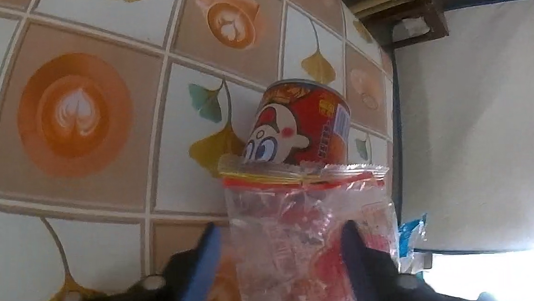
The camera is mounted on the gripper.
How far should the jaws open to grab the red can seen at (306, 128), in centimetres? 5.5 cm
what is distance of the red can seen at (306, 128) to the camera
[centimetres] 15.1 cm
